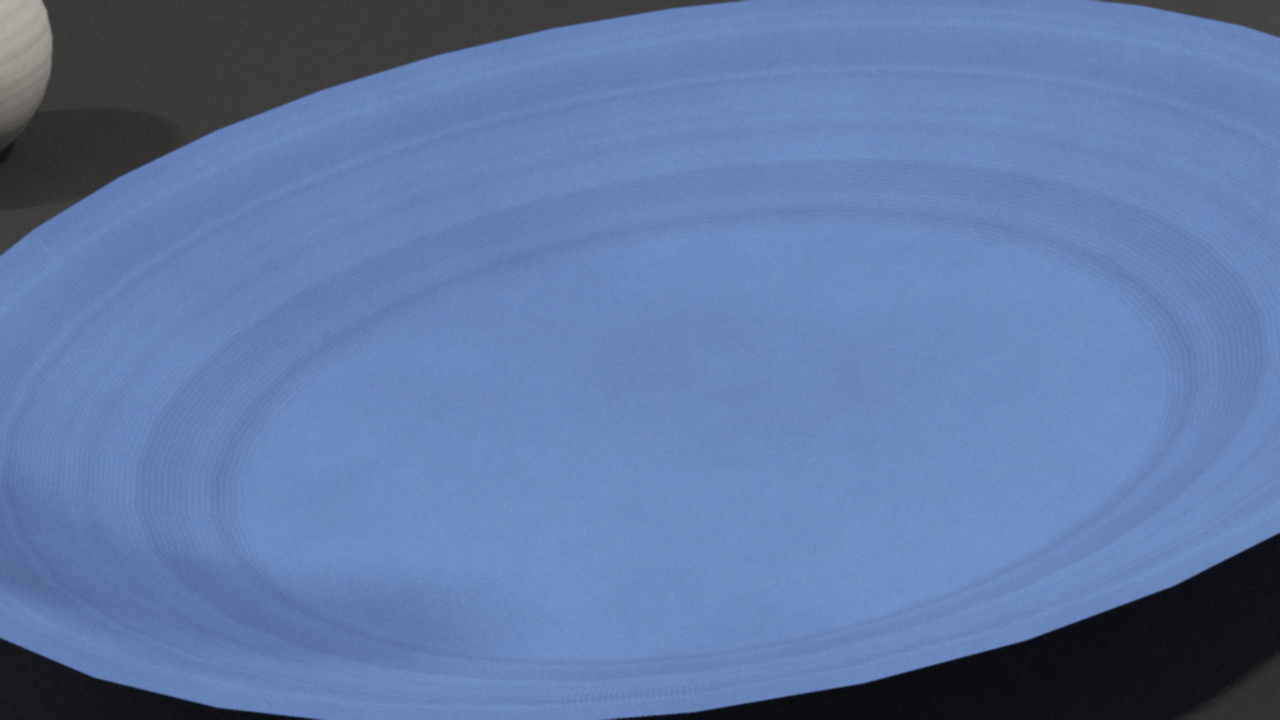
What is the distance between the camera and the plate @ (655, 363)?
Estimated at 62.3 cm.
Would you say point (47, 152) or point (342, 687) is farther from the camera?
It's point (47, 152).
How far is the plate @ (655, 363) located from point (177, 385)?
The distance is about 6.9 cm.
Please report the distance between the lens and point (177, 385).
It's roughly 62.8 cm from the lens.
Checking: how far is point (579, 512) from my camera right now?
Point (579, 512) sits about 58.5 cm away.
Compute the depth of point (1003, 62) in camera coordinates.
The camera is 67.1 cm from point (1003, 62).
